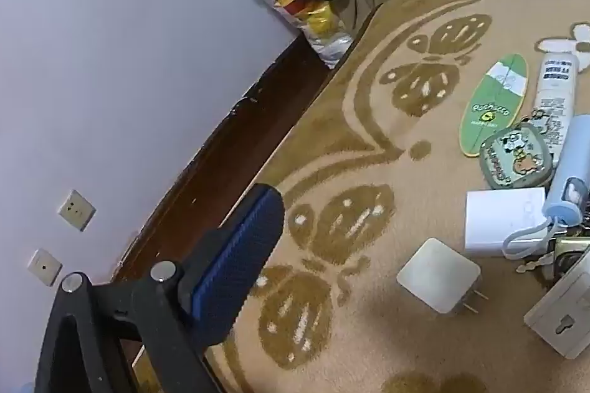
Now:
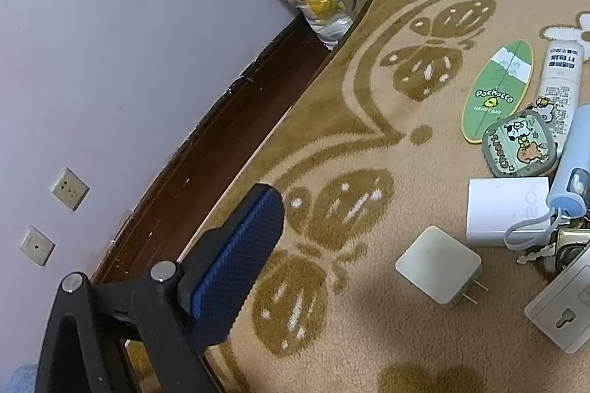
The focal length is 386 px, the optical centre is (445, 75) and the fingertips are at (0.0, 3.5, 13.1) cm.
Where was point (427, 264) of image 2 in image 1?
[428, 276]
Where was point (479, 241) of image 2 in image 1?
[478, 251]
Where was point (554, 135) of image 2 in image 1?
[550, 146]
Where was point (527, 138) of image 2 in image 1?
[522, 150]
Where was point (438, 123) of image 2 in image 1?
[436, 137]
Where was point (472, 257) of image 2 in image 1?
[472, 267]
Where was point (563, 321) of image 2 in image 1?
[562, 327]
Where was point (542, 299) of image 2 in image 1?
[541, 307]
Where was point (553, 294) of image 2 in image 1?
[552, 301]
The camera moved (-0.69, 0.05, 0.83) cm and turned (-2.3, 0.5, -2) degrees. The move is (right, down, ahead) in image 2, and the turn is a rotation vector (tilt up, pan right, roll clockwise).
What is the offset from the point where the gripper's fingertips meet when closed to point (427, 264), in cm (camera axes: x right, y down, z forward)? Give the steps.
In image 1: (428, 276)
Lens distortion: too large to triangulate
Depth ≈ 25.5 cm
Right of the camera ≈ -1.3 cm
Down from the camera ≈ 13.7 cm
Offset = (right, down, depth) - fingertips = (-1.3, 13.7, 25.5) - (0.0, 3.5, 13.1) = (-1.3, 10.2, 12.4) cm
Is that point where the fingertips would close? no
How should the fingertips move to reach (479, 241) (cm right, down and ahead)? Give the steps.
In image 1: (478, 251)
Lens distortion: significant, but it mostly cancels in the depth
With the camera's turn undone = (478, 251) rotated by (2.3, -0.5, 2) degrees = (468, 233)
Parallax in x = 468 - 479 = -11 px
Pixels from centre = 468 - 445 = 23 px
Depth = (focal length · move right - pixels from centre · move ahead) / parallax = (386 · (-0.69) - 23 · 0.83) / (-11) = (-266.34 - 19.09) / (-11) = -285.43 / (-11) = 25.9 cm
Right of the camera ≈ 2.4 cm
Down from the camera ≈ 11.9 cm
Offset = (right, down, depth) - fingertips = (2.4, 11.9, 25.9) - (0.0, 3.5, 13.1) = (2.4, 8.4, 12.8) cm
Is that point where the fingertips would close? no
